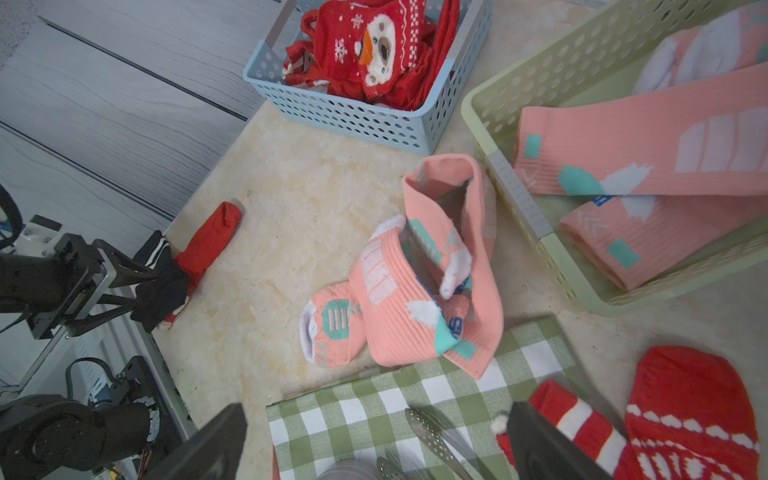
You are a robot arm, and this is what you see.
Is the salmon-pink sock at (x=678, y=141) left or right of the gripper, and by how much (inches)? Number only. Use signs: + is right.
+9.3
What is the forward (approach-axis) distance from the jaw tips to the salmon-pink sock at (x=678, y=141) (inches)? Number only.
6.7
Which one's closer to the fingers, the blue basket at (x=406, y=131) or the checked cloth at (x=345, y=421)?
checked cloth
